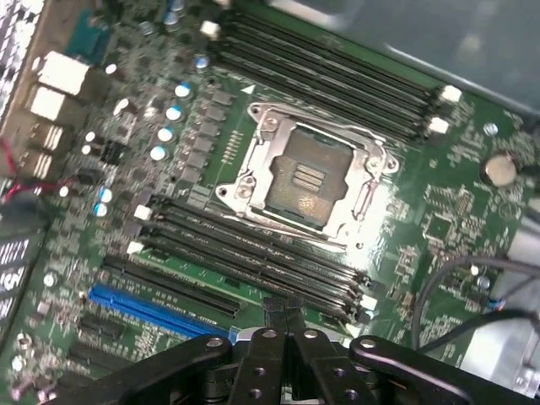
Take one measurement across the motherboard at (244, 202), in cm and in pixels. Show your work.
Actual span ≈ 32.1 cm
Edge pixels: (40, 202), (527, 202)
Span in the image = 527 − 40 = 487 px
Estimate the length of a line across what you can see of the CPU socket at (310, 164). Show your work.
Actual span ≈ 7.6 cm
Edge pixels: (290, 234), (324, 119)
Span in the image = √((324 − 290)² + (234 − 119)²) = 120 px
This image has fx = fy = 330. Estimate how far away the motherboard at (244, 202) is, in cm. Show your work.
Distance = focal length × actual span / span in the image = 330 × 32.1 / 487 = 21.8 cm
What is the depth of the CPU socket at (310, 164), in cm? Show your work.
Distance = focal length × actual span / span in the image = 330 × 7.6 / 120 = 20.9 cm
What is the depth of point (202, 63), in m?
0.203
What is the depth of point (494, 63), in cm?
18.5
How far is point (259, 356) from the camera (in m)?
0.092
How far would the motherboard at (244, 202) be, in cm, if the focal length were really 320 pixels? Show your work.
Distance = focal length × actual span / span in the image = 320 × 32.1 / 487 = 21.1 cm
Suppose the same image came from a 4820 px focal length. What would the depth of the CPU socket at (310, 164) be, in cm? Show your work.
Distance = focal length × actual span / span in the image = 4820 × 7.6 / 120 = 305.3 cm
